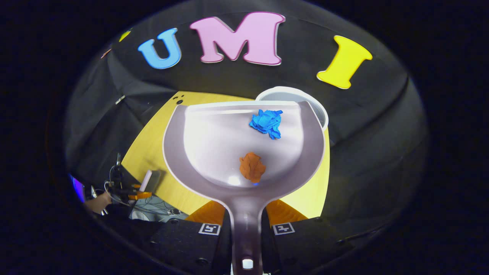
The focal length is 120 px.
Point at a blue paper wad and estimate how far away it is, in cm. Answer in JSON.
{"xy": [267, 123], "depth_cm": 16.0}
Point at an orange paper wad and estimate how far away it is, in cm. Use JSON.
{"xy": [251, 167], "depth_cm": 14.7}
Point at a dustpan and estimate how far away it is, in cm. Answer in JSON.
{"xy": [244, 152], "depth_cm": 15.5}
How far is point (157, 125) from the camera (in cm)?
55.9
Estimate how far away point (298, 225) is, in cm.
5.9
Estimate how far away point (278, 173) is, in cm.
14.2
